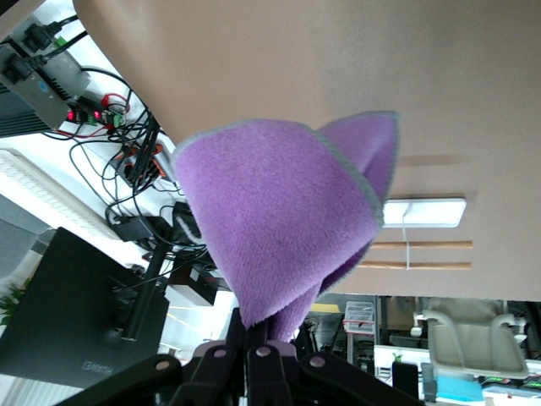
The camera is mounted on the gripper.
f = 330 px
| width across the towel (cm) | 9 |
